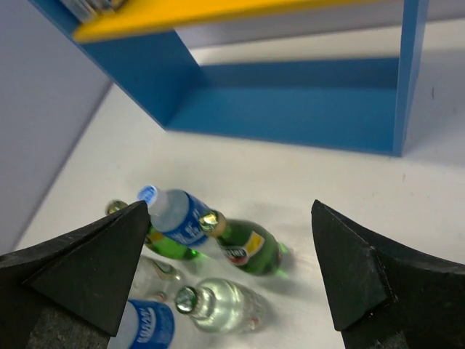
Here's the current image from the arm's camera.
Aligning the TCP with the blue-capped bottle near 175,211 requires a shift to the left.
